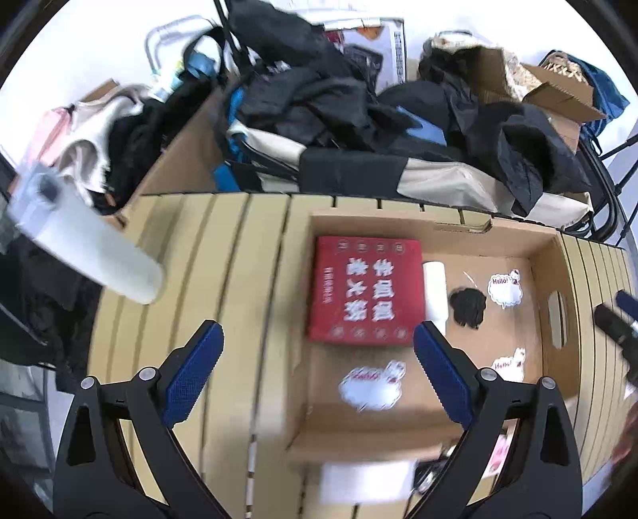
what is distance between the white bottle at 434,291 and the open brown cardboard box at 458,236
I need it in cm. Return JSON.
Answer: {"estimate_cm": 7}
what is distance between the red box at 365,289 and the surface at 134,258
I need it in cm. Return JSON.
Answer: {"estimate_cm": 25}
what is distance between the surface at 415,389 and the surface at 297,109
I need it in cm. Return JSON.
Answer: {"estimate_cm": 43}
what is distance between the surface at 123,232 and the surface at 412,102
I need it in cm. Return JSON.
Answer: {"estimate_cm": 62}
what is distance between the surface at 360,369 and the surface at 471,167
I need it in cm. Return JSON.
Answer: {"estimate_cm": 31}
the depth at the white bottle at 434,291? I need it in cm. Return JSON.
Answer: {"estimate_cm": 22}
